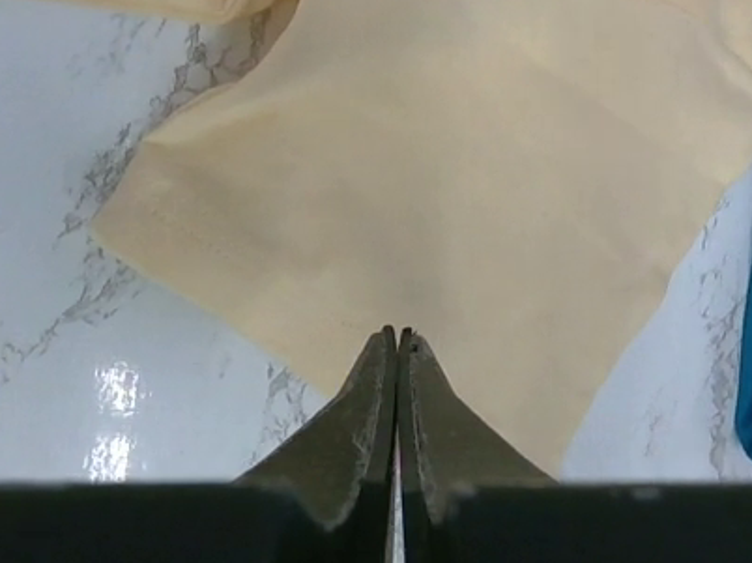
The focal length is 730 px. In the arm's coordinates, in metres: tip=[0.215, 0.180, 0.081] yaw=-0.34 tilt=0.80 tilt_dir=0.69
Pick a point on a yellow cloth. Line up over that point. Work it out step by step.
Yellow cloth: at (569, 6)
Spot straight below the gripper: (280, 277)
Gap right in the picture ≈ 0.103 m
Gap up in the picture ≈ 0.080 m
Picture right, in the arm's axes = (cos(yaw), sin(yaw)) = (cos(-0.34), sin(-0.34)) = (0.943, -0.333)
Picture up, in the arm's axes = (-sin(yaw), cos(yaw)) = (0.333, 0.943)
Move = gap right × picture right + gap up × picture up = 0.103 × (0.943, -0.333) + 0.080 × (0.333, 0.943) = (0.124, 0.041) m
New position = tip + move = (0.215, 0.180) + (0.124, 0.041) = (0.339, 0.221) m
Length of the move = √(0.124² + 0.041²) = 0.131 m
Lined up before moving (within 0.02 m)? 0.131 ≥ 0.02, so no
